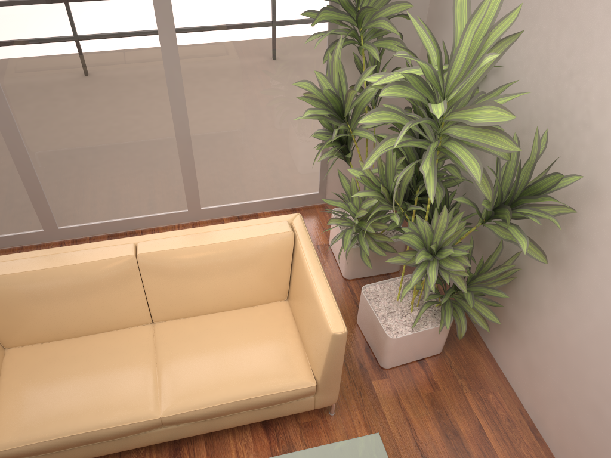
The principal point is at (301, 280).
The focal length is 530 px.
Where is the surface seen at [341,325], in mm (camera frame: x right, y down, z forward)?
(177, 203, 2366)

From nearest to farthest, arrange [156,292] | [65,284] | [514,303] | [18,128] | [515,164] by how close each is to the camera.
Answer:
[515,164]
[65,284]
[156,292]
[514,303]
[18,128]

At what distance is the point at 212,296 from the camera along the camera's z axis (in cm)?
281

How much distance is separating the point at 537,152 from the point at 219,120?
2138 millimetres

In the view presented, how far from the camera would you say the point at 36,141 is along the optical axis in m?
3.29

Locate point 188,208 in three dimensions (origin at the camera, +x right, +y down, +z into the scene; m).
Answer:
(-0.85, -0.54, 3.93)

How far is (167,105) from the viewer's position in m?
3.33

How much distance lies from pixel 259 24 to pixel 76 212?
70.7 inches

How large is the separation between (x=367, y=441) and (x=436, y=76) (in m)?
1.46

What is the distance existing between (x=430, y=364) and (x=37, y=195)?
9.18ft

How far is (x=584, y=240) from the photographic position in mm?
2328

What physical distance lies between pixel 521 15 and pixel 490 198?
1024 millimetres

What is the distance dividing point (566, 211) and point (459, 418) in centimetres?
130

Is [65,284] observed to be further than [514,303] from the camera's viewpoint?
No

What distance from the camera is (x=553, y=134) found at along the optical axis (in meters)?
2.41

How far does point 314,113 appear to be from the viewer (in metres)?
2.67

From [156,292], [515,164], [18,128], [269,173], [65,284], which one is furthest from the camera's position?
[269,173]

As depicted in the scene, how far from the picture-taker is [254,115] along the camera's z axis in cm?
354

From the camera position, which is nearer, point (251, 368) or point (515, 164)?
point (515, 164)

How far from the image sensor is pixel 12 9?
2.76 meters

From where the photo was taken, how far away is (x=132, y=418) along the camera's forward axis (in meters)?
2.45

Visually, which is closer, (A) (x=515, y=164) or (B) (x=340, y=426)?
(A) (x=515, y=164)

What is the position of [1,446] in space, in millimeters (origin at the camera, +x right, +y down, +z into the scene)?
(-1335, 740, 2341)
